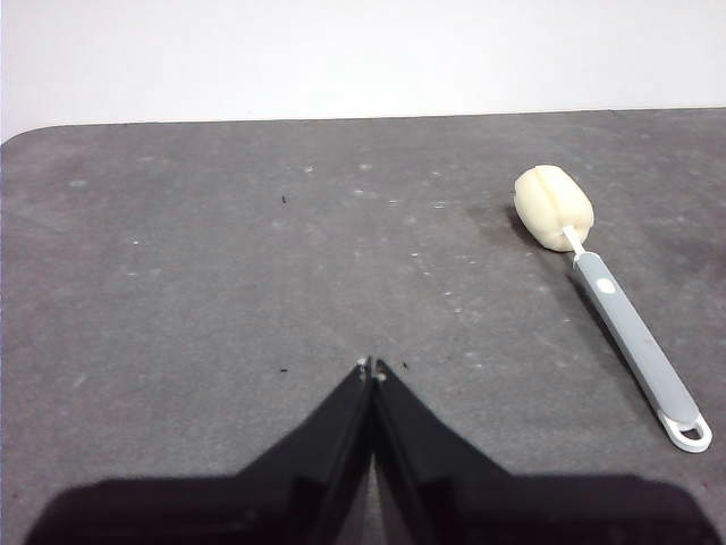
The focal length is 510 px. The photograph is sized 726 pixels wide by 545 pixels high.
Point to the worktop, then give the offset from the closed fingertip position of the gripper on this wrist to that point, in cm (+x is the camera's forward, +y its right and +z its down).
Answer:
(205, 285), offset (25.4, -12.2, -2.1)

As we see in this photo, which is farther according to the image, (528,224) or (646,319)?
(528,224)

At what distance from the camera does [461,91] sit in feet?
2.438

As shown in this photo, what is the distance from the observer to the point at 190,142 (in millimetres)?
642

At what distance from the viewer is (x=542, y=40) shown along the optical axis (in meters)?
0.721

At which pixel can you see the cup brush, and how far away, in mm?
(613, 300), 337 mm

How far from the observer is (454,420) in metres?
0.274

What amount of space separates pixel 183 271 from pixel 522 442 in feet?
0.885

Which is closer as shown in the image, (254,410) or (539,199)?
(254,410)

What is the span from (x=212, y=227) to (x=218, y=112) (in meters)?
0.320

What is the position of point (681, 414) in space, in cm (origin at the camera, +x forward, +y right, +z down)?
(26.7, 16.0, 7.3)

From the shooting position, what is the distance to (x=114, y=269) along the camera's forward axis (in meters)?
0.393

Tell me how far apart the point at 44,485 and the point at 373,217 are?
12.70 inches

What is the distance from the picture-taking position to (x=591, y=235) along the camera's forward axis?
45.7 cm

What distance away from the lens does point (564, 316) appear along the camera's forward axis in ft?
1.162

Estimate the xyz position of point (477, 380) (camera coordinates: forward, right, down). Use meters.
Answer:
(0.299, 0.061, 0.062)

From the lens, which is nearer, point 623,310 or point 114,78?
point 623,310

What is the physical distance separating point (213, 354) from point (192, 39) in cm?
50.4

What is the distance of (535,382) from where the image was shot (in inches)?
11.78
